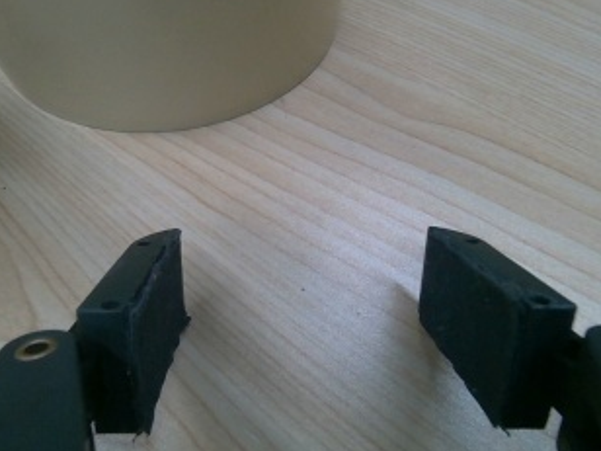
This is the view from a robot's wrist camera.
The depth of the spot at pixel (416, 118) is 14.4cm.
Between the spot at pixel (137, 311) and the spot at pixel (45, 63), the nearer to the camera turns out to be the spot at pixel (137, 311).
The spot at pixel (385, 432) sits 9.3cm from the camera.
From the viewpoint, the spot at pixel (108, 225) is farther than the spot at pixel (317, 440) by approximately 2.4cm.
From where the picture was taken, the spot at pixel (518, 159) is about 13.7cm away.
